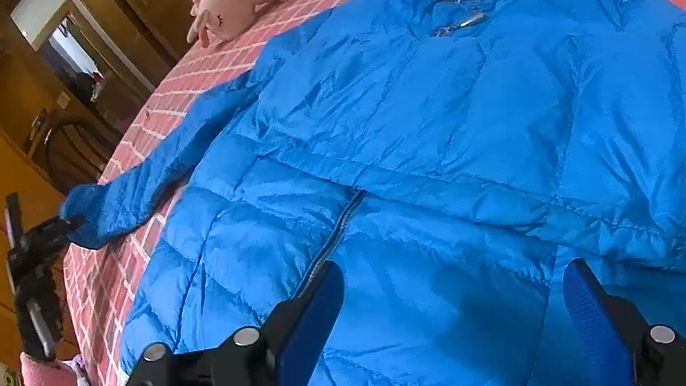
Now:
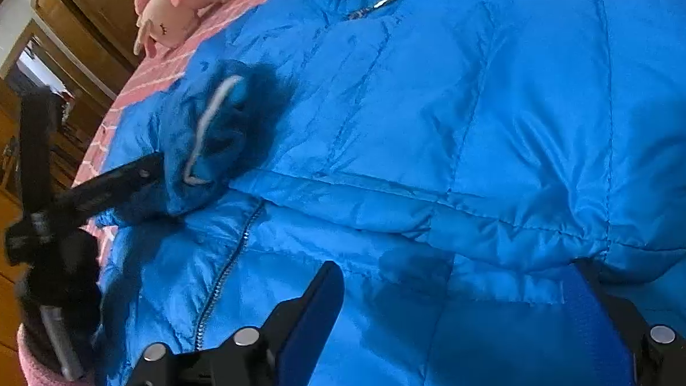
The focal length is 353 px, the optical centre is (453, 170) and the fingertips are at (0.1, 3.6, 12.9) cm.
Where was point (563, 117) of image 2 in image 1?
[646, 141]
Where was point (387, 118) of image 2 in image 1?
[494, 129]
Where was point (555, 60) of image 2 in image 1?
[637, 94]
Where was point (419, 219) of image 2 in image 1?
[537, 215]
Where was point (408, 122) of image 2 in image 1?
[516, 135]
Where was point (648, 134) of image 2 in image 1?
out of view
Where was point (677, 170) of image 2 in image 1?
out of view
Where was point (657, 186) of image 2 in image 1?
out of view
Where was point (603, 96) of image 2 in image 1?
[677, 127]
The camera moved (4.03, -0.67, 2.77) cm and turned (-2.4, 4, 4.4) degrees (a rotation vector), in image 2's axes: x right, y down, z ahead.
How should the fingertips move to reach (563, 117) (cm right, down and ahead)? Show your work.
Same point in image 1: (646, 141)
Lens distortion: too large to triangulate
Estimated depth ≈ 13.7 cm
Right of the camera = (x − centre x) × depth / focal length = (563 − 453) × 13.7 / 353 = 4.3 cm
Down from the camera = (y − centre y) × depth / focal length = (117 − 170) × 13.7 / 353 = -2.1 cm
Offset = (right, down, depth) − fingertips = (4.3, -2.1, 13.7) − (0.1, 3.6, 12.9) = (4.2, -5.7, 0.8) cm
Between the fingers? no
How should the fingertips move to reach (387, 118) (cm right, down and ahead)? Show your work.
Same point in image 1: (494, 129)
Lens distortion: small
Without the rotation = (494, 129) rotated by (2.4, -4, -4.4) degrees = (466, 112)
Shift in x = 466 − 387 = 79 px
Pixels from centre = 466 − 453 = 13 px
Depth = (focal length × move right − pixels from centre × move ahead) / shift = (353 × 4.03 − 13 × 2.77) / 79 = (1422.59 − 36.01) / 79 = 1386.58 / 79 = 17.6 cm
Right of the camera = (x − centre x) × depth / focal length = (387 − 453) × 17.6 / 353 = -3.3 cm
Down from the camera = (y − centre y) × depth / focal length = (118 − 170) × 17.6 / 353 = -2.6 cm
Offset = (right, down, depth) − fingertips = (-3.3, -2.6, 17.6) − (0.1, 3.6, 12.9) = (-3.4, -6.2, 4.7) cm
Between the fingers? no
